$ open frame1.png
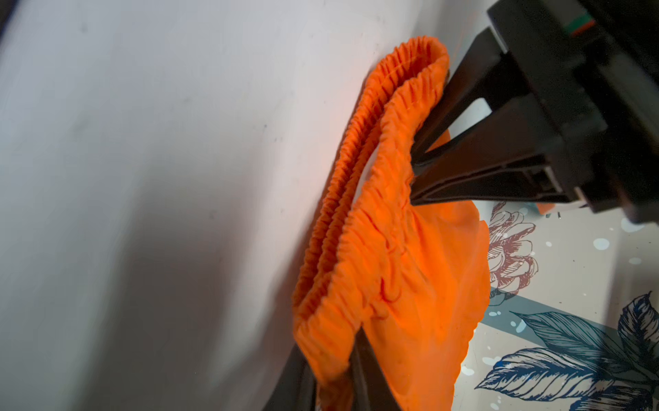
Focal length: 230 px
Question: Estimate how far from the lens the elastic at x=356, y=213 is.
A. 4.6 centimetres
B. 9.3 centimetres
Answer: B

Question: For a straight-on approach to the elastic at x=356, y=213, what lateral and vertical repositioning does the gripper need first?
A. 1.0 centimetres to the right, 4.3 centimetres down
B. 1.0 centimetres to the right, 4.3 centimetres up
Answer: B

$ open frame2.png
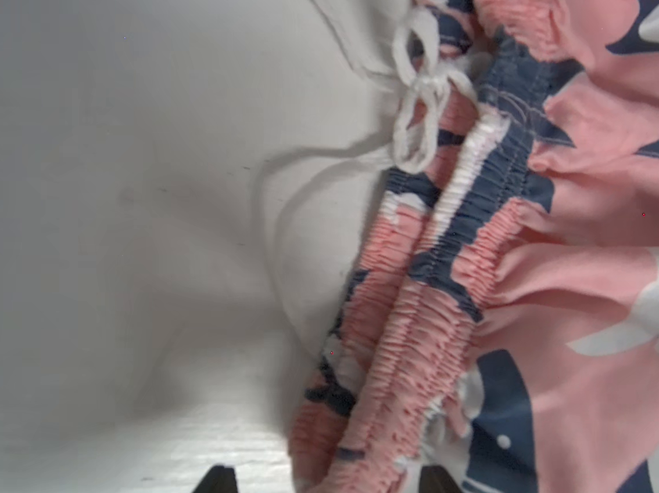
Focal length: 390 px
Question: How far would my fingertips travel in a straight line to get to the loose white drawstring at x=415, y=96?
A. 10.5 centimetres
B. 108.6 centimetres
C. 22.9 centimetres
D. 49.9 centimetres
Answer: A

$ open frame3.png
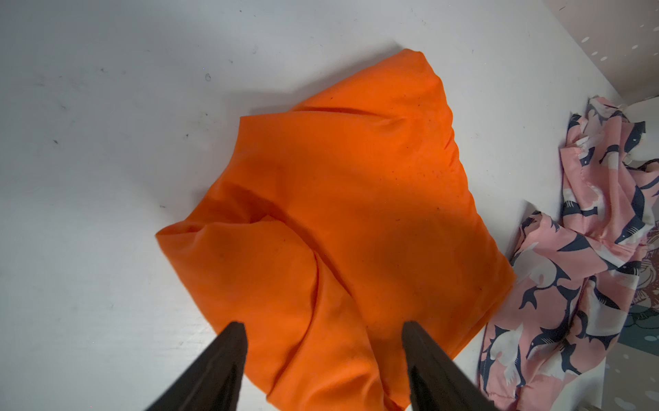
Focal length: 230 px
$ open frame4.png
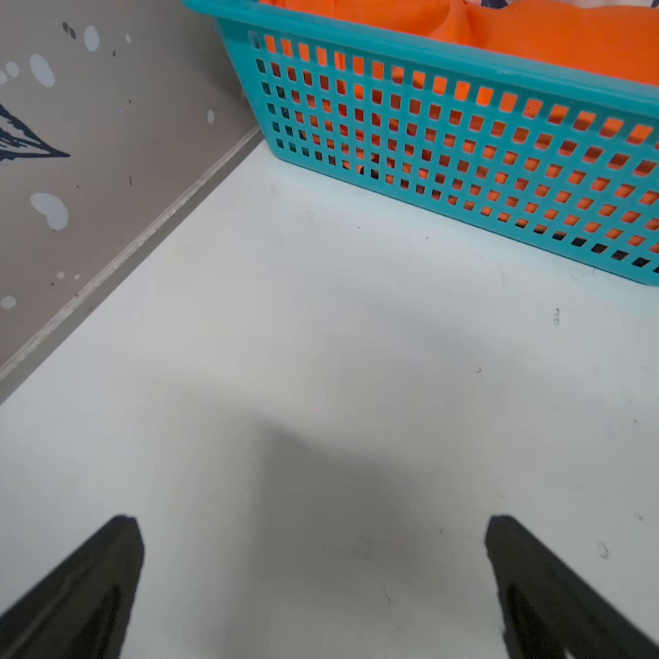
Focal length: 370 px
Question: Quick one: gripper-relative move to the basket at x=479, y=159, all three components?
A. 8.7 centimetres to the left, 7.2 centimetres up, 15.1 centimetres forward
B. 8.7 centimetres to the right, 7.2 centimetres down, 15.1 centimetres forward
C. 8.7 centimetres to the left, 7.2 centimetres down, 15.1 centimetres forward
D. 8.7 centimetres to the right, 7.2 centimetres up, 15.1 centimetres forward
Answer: D

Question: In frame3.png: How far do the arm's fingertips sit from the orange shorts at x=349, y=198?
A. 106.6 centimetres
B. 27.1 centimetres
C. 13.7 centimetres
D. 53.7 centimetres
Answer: C

